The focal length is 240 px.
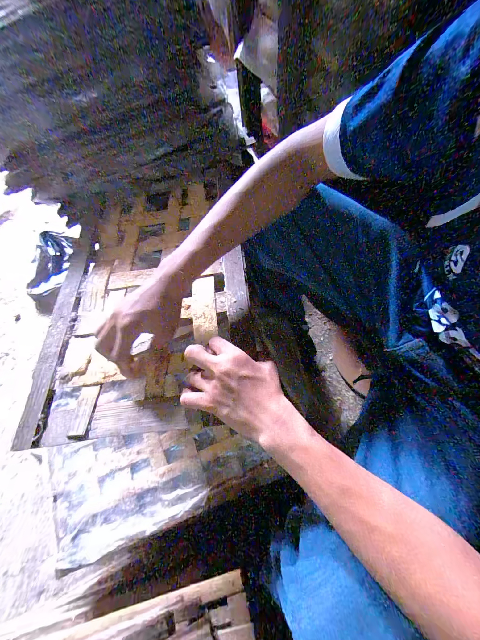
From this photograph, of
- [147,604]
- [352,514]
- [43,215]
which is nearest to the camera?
[352,514]

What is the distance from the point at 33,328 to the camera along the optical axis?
36.55 inches

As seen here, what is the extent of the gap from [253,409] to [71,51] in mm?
568

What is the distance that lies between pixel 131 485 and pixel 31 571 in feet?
1.518

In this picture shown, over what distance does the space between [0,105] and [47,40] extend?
223 millimetres

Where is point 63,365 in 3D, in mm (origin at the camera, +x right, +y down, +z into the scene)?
(-261, 67, 362)

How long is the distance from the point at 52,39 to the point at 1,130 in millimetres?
296

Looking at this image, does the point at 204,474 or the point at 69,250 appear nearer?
the point at 204,474

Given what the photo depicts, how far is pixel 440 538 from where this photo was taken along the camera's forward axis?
202mm

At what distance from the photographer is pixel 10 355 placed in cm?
89.0

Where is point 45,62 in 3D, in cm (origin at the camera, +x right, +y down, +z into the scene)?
(-30.5, -40.4, 38.2)

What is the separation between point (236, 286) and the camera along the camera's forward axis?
1.285ft

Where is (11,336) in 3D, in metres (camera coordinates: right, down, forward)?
(-0.851, 0.063, 0.911)

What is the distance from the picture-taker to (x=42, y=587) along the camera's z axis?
0.616m

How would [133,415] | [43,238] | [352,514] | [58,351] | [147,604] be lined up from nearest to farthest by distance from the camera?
[352,514]
[133,415]
[58,351]
[147,604]
[43,238]

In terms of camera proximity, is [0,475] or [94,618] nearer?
[94,618]

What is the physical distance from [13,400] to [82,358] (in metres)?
0.736

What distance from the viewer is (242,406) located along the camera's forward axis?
0.267 metres

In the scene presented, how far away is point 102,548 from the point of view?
45.3 centimetres

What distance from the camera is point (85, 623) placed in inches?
17.18

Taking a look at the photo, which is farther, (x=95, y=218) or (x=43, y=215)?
(x=43, y=215)

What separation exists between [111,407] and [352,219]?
42.3cm

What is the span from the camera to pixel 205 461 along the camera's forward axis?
0.497 m
